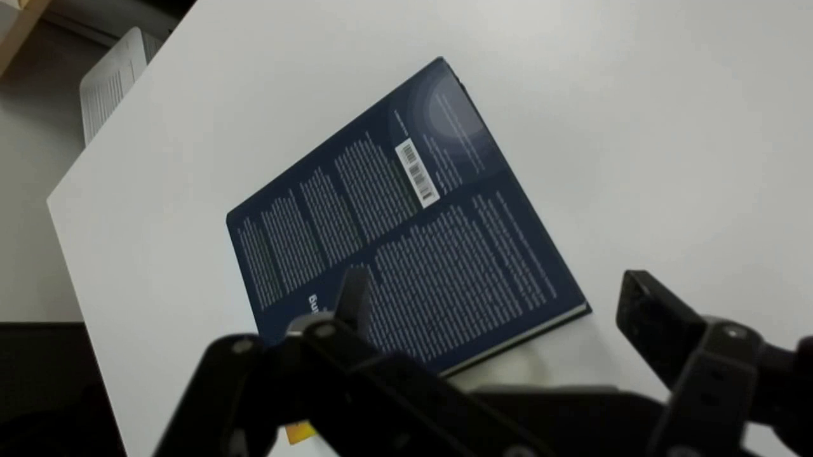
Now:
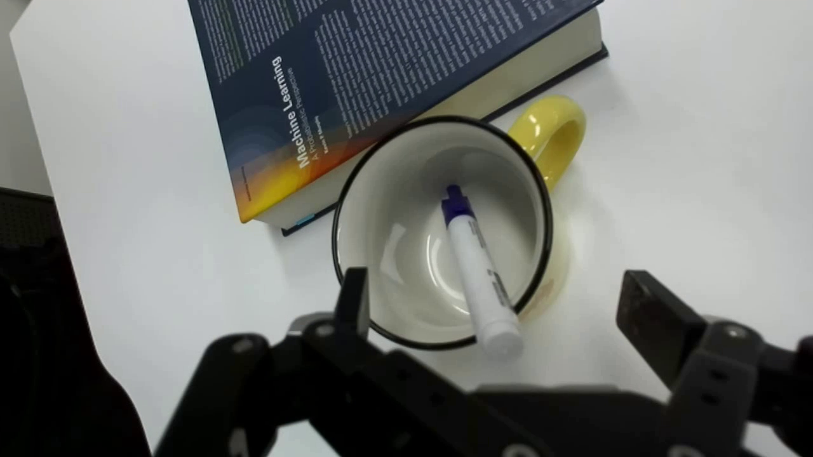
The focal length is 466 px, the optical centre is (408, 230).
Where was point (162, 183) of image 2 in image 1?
hidden
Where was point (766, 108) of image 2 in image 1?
hidden
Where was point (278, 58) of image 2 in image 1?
[314, 296]
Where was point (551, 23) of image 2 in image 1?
[546, 314]
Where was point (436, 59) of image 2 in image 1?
[452, 326]
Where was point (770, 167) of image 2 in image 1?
hidden
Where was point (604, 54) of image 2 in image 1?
[589, 312]
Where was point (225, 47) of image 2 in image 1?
[265, 276]
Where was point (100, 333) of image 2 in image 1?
out of view
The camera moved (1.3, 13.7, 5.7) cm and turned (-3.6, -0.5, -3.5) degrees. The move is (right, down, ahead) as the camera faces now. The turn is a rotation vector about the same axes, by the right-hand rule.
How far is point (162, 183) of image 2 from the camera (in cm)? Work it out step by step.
Same point in image 1: hidden, so can't triangulate
Estimated depth ≈ 41.0 cm
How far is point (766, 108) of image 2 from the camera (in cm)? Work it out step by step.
Same point in image 1: hidden, so can't triangulate
Estimated depth ≈ 21.6 cm
